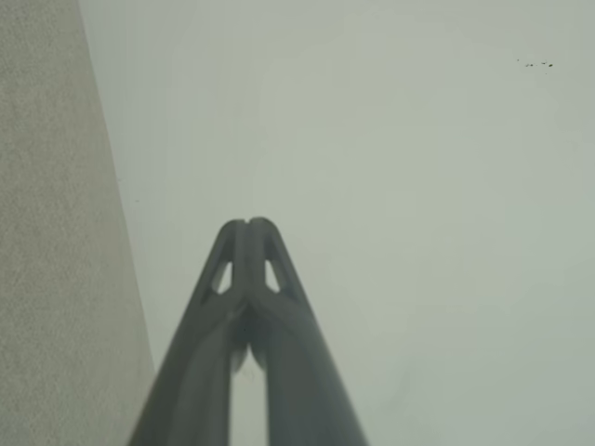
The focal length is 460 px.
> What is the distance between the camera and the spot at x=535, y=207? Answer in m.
0.674 meters from the camera.
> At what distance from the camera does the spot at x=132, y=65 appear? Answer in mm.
About 554 millimeters from the camera.
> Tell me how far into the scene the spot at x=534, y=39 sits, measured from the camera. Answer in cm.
It's about 54.8 centimeters away.
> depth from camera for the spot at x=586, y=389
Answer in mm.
It's 886 millimeters away.
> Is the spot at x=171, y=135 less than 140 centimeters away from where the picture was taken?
Yes
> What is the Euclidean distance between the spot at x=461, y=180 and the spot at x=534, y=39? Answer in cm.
My estimate is 20.5 centimeters.
